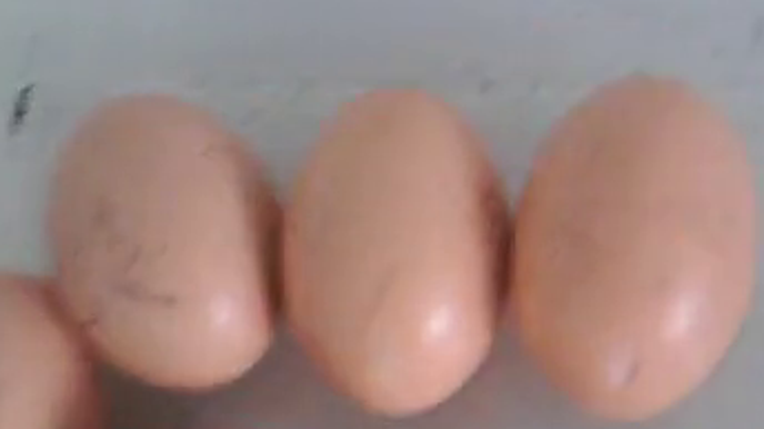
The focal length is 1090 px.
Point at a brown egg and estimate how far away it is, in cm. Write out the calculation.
Pixel: (634, 258)
Endpoints: (634, 78), (634, 418)
Size in the image = 418 - 78 = 340 px
Actual size ≈ 5.9 cm
Depth = focal length · actual size / size in the image = 1090 · 5.9 / 340 = 18.9 cm
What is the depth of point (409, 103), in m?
0.199
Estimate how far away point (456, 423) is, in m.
0.224
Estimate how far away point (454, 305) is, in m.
0.188
